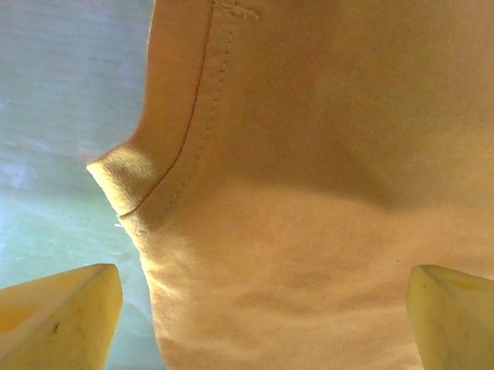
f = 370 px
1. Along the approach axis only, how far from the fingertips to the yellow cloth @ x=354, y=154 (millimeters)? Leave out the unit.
30
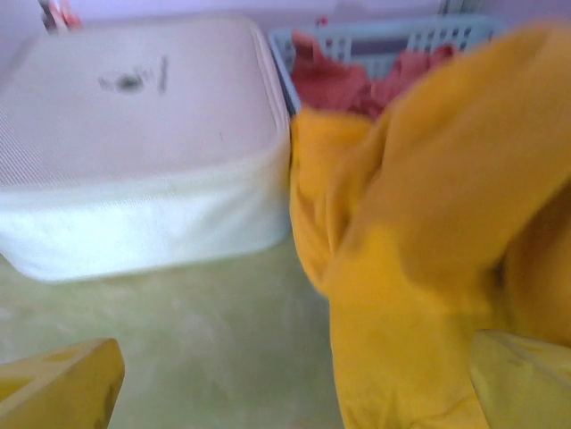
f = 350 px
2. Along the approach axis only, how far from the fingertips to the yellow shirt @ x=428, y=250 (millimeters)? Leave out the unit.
28
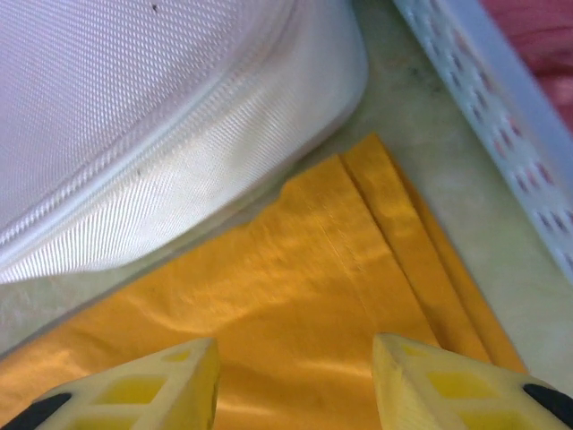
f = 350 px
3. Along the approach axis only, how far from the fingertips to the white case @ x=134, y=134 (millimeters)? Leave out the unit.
29
